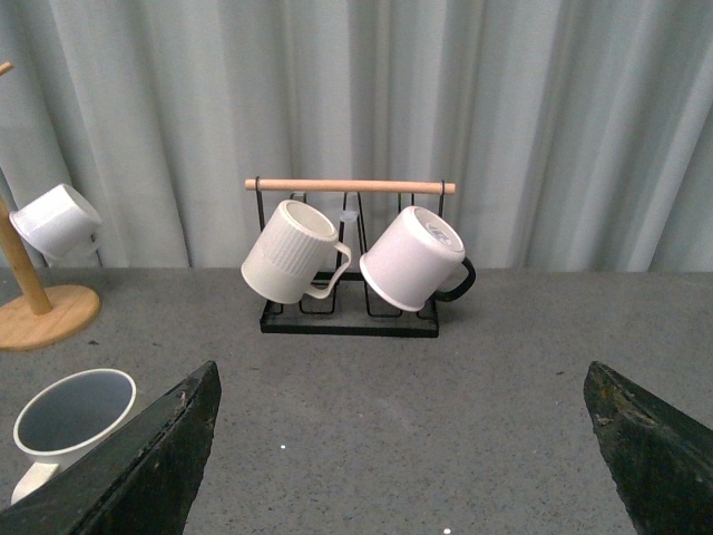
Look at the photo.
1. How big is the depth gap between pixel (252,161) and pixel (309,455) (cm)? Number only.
20.4
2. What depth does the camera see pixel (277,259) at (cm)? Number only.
48.8
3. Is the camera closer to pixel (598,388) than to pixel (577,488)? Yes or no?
yes
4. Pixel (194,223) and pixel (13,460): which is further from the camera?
pixel (194,223)
